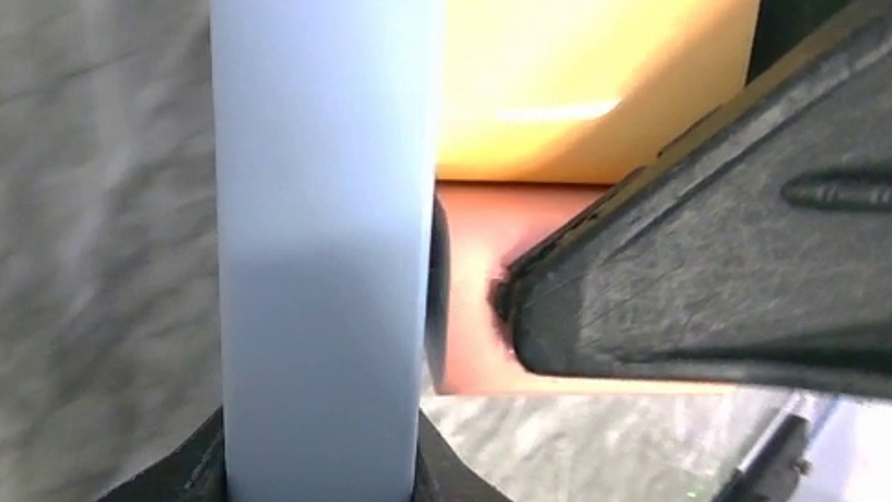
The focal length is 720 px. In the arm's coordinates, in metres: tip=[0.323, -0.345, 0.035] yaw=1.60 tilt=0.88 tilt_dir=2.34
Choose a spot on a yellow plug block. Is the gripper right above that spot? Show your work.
Yellow plug block: pixel (603, 8)
Where the gripper would land: (254, 378)
Offset right in the picture ≈ -0.002 m
Offset up in the picture ≈ 0.074 m
Picture right, in the arm's axes = (cos(yaw), sin(yaw)) = (cos(1.60), sin(1.60)) = (-0.029, 1.000)
Picture up, in the arm's axes = (-sin(yaw), cos(yaw)) = (-1.000, -0.029)
Move = offset right · picture right + offset up · picture up = -0.002 · (-0.029, 1.000) + 0.074 · (-1.000, -0.029) = (-0.074, -0.004) m
Goal = tip + move = (0.323, -0.345) + (-0.074, -0.004) = (0.249, -0.349) m
Length of the move = √((-0.074)² + (-0.004)²) = 0.074 m
Lined up (within 0.02 m)? 0.074 ≥ 0.02, so no
